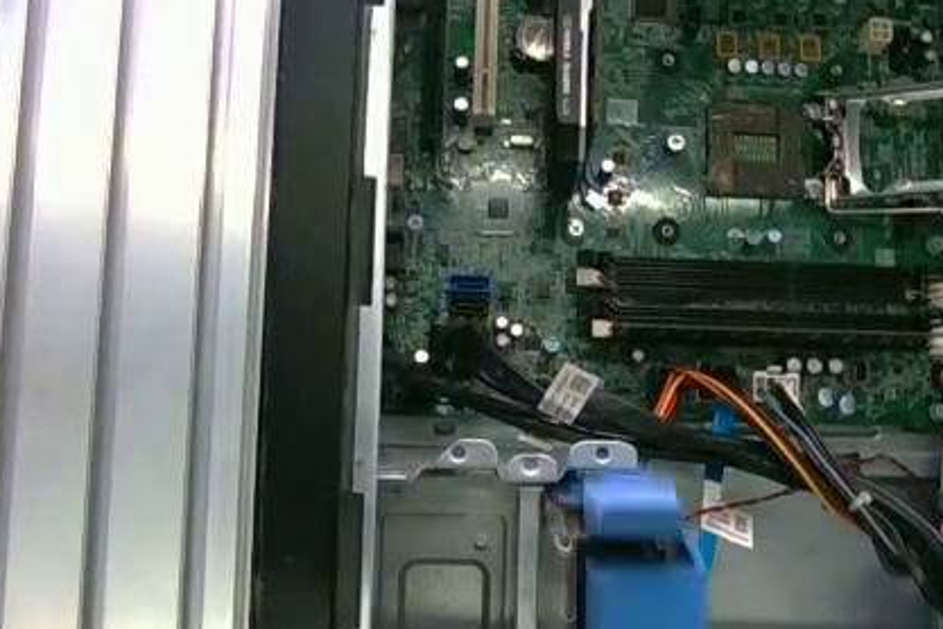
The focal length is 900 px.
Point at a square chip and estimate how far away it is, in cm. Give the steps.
Location: (756, 139)
Opposite edges: (710, 149), (802, 152)
Span in the image = sqrt((802 - 710)^2 + (152 - 149)^2) = 92 px
Physical span: about 4.0 cm
Depth = focal length * physical span / span in the image = 900 * 4.0 / 92 = 39.1 cm
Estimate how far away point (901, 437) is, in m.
0.387
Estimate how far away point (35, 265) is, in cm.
37.5
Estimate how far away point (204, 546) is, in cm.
36.9
